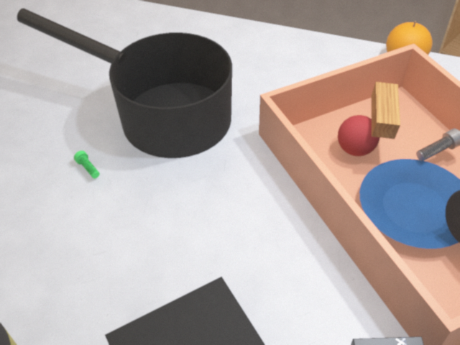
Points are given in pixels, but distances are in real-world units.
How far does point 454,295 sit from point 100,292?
40.2 cm

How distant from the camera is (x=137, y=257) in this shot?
64.7 cm

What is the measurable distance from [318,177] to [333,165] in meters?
0.097

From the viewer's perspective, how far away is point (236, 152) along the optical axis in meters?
0.762

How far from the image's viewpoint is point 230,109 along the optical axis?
77.0 centimetres

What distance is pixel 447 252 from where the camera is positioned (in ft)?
2.107

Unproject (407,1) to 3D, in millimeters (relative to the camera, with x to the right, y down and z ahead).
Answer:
(897, -860, 2702)

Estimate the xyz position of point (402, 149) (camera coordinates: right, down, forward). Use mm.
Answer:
(244, -33, 757)

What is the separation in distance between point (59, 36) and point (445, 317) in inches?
24.50

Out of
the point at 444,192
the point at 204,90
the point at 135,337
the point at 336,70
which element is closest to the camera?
the point at 135,337

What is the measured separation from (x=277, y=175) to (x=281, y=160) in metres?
0.023

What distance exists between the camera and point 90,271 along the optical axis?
63.6 cm

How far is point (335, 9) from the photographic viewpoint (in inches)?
104.87

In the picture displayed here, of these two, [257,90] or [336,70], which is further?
[257,90]

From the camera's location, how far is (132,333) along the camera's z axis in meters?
0.536

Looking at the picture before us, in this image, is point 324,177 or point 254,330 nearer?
point 254,330

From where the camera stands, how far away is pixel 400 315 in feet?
1.894
